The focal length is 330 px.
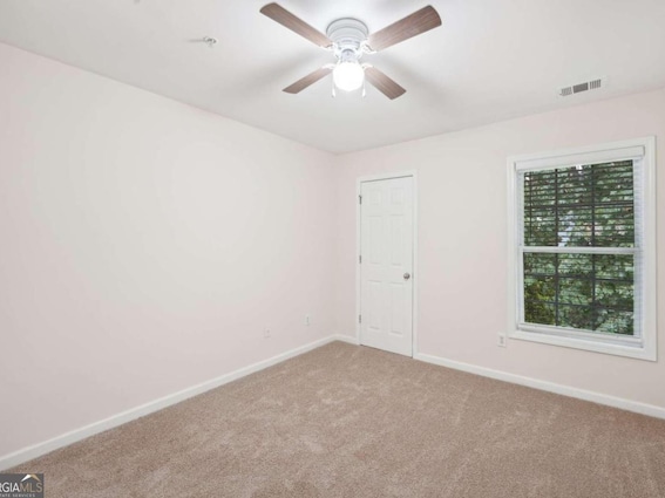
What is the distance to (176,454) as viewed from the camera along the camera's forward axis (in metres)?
2.19

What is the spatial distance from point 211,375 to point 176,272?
40.5 inches

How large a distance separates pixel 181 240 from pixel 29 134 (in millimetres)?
1172

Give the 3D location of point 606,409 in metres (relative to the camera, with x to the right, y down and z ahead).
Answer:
(2.21, 1.30, 2.61)

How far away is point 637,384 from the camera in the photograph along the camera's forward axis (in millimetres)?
2561

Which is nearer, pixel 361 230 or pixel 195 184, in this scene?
pixel 195 184

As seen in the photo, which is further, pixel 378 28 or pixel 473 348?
pixel 473 348

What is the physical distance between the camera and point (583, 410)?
2.60 meters

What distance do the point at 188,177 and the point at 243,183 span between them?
579mm

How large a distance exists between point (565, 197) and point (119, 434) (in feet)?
13.5

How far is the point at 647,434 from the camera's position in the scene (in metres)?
2.26

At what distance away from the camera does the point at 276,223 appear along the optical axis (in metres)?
3.79

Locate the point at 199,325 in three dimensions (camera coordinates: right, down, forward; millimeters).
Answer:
(-1198, 693, 3089)

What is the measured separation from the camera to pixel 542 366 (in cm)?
300

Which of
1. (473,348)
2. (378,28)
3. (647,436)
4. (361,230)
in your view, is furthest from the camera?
(361,230)

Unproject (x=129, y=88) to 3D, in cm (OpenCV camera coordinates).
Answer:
(-153, -122, 260)

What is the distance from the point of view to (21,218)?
216 cm

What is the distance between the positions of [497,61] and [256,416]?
3.06 metres

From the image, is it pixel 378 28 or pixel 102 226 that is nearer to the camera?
pixel 378 28

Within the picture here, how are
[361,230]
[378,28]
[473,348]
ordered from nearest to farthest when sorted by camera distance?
[378,28] → [473,348] → [361,230]

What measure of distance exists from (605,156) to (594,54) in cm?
100

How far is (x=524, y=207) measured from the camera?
322 centimetres

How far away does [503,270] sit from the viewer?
3216 millimetres
